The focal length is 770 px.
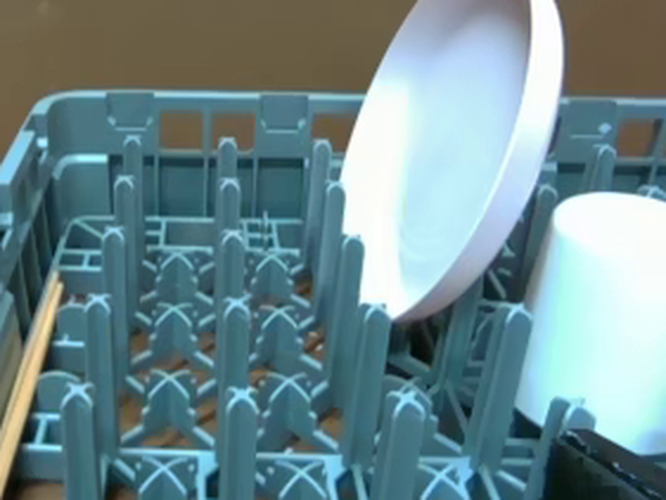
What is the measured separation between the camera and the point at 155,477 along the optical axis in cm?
31.7

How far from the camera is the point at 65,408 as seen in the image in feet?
0.82

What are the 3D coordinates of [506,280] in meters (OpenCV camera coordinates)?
(0.092, 0.016, 0.456)

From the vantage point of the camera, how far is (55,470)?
1.059 feet

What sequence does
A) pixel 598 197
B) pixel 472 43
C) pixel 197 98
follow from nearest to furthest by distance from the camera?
pixel 598 197
pixel 472 43
pixel 197 98

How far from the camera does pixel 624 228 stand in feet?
1.07

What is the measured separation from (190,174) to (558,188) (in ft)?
0.74

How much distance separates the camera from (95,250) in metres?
0.45

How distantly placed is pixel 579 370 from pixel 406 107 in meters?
0.18

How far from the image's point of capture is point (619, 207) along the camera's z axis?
1.118 feet

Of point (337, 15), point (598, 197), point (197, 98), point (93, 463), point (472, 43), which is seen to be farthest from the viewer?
point (337, 15)

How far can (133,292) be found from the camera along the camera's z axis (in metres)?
0.41

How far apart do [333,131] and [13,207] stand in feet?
0.72

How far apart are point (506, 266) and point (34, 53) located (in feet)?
1.27

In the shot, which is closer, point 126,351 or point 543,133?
point 543,133

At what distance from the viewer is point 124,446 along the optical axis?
0.34m

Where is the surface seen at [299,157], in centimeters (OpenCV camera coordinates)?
(-2.2, -5.8, 48.6)

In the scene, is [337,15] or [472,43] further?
[337,15]

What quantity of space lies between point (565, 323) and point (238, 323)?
0.422 ft

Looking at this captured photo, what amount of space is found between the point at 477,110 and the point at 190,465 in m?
0.21

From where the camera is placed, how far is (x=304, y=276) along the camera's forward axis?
1.578 ft

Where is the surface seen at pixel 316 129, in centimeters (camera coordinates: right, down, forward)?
(-1.2, -7.7, 49.1)
